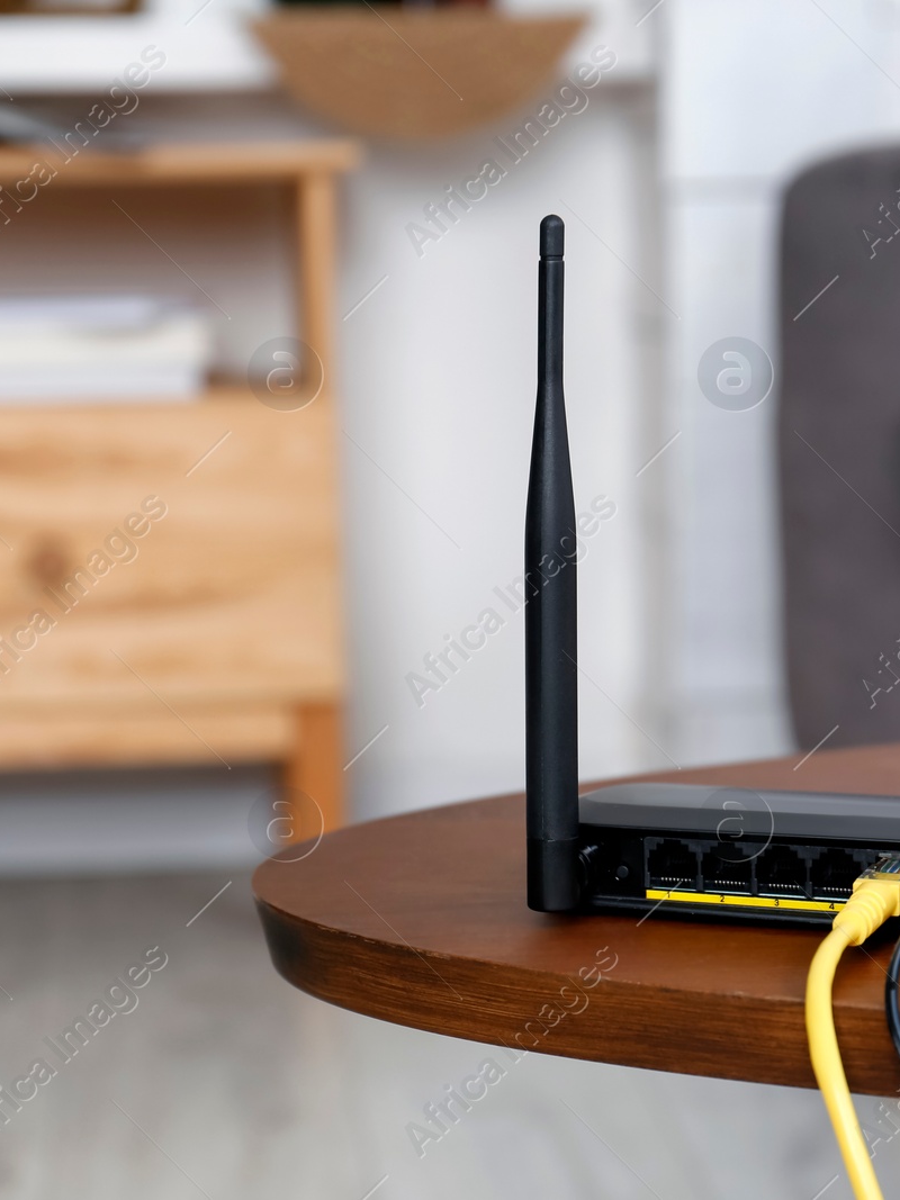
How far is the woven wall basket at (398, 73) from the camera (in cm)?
292.3
